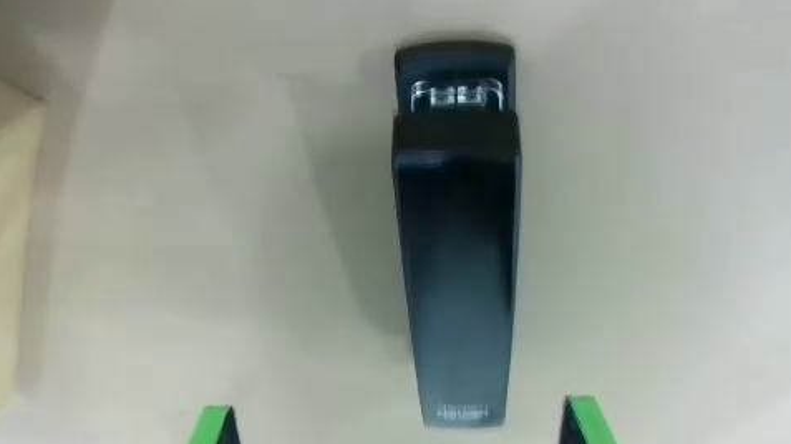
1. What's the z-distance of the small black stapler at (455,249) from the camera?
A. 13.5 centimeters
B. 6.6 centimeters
A. 13.5 centimeters
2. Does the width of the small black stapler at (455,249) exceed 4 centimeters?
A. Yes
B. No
B. No
